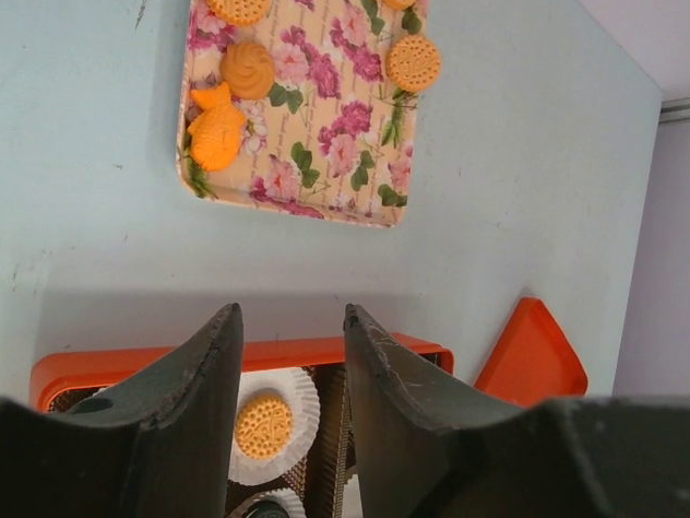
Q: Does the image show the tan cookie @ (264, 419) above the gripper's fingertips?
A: No.
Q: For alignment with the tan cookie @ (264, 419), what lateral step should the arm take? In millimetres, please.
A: Best guess: 23 millimetres to the left.
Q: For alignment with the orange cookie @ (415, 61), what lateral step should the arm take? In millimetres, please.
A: Best guess: 106 millimetres to the right.
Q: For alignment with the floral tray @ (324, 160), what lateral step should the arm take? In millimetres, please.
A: Best guess: 25 millimetres to the right.
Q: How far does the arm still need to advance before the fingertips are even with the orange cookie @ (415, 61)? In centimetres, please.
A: 30.9 centimetres or so.
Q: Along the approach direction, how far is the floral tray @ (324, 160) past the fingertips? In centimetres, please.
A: 22.5 centimetres from the fingertips.
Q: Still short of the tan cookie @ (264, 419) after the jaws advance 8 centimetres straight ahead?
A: no
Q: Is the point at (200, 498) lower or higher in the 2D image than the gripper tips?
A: The point at (200, 498) is lower in the 2D image.
